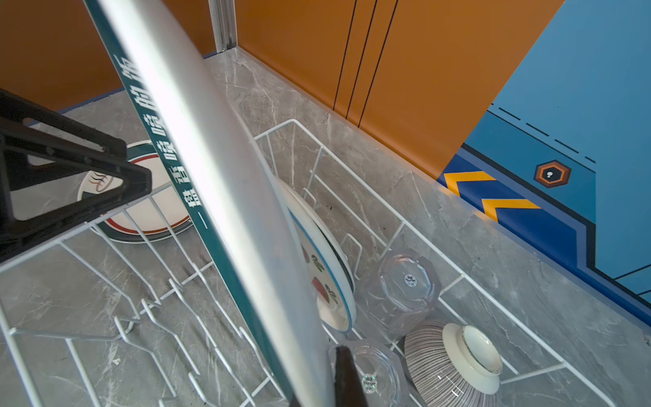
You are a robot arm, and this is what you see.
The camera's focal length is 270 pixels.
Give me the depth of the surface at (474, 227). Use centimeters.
About 47.7 cm.
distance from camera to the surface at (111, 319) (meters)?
About 0.311 m.
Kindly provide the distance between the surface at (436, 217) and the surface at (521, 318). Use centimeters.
About 18.6 cm.
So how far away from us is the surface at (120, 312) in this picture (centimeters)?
About 31.6 cm.
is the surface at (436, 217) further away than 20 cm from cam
Yes.
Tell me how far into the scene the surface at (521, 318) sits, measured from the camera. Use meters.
About 0.394 m.
